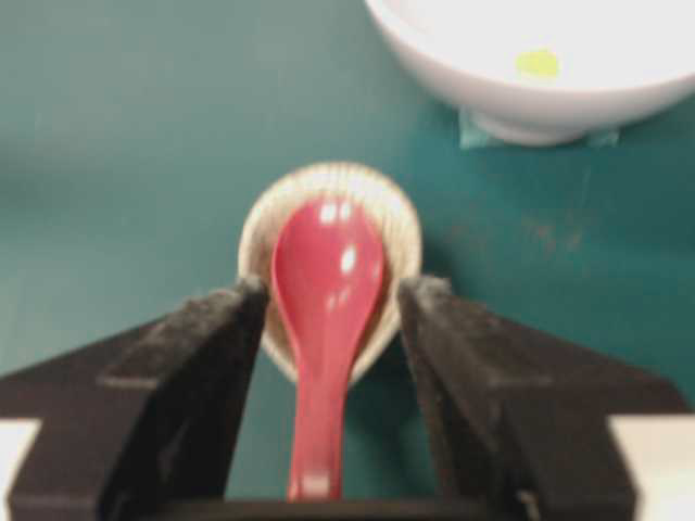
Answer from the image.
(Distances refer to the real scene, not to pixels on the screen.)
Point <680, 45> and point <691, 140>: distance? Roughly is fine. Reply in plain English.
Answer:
Looks like 4 cm.
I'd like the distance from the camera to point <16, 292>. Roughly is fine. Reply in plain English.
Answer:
I'd estimate 27 cm.
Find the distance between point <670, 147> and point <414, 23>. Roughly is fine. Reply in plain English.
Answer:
Estimated: 12 cm.
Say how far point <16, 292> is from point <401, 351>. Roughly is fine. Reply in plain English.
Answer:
Around 15 cm, point to point.
